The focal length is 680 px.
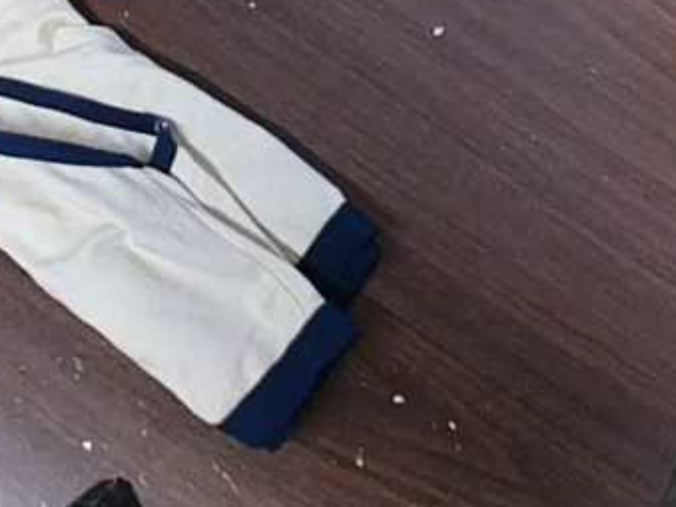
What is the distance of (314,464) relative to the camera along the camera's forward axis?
226mm

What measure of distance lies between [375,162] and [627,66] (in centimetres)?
13.0

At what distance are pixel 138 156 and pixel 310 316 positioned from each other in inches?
3.21

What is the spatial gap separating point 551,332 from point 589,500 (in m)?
0.067

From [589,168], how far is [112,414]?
0.208m

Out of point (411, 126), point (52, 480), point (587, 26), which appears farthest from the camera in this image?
point (587, 26)

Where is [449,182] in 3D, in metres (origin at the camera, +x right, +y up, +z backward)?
(0.043, 0.027, -0.257)

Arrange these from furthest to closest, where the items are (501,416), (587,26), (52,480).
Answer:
(587,26) > (501,416) > (52,480)

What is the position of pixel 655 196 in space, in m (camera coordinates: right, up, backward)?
(0.135, 0.022, -0.266)

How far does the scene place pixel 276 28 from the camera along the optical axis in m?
0.264

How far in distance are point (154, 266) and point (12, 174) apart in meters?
0.061

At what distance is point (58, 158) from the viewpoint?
219mm

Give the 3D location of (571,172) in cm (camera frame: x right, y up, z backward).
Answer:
(9.5, 3.2, -26.4)

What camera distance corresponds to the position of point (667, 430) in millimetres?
242

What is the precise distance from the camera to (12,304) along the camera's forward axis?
0.226 metres

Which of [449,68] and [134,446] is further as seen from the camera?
[449,68]

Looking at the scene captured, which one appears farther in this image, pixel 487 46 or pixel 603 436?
pixel 487 46

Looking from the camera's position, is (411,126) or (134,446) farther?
(411,126)

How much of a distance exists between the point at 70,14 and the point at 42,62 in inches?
1.07

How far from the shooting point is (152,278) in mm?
216

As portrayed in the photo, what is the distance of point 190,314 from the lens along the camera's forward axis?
0.709 ft

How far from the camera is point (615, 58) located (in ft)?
0.922

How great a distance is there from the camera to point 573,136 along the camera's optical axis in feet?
0.881
